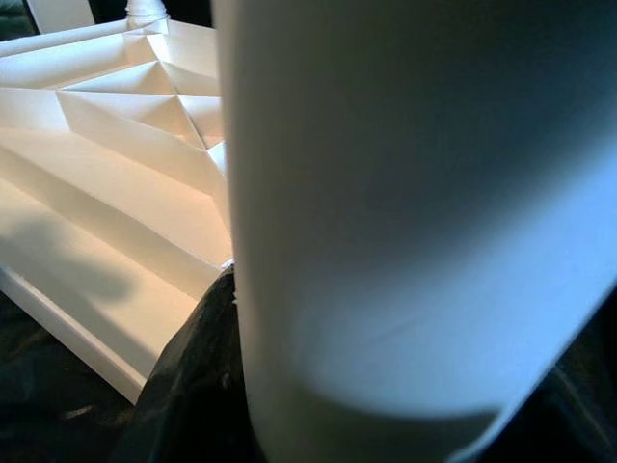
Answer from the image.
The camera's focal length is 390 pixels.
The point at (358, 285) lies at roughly 5.8 centimetres from the camera.
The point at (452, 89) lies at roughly 4.7 centimetres from the camera.
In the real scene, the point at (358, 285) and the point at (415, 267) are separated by 0.9 centimetres, point to point.
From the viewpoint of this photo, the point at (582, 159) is 5.1 centimetres away.
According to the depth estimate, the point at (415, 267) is 5.6 centimetres from the camera.
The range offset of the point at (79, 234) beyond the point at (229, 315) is 12.4 centimetres.
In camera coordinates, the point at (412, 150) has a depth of 5.0 centimetres.
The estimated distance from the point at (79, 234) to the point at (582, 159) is 20.4 centimetres.
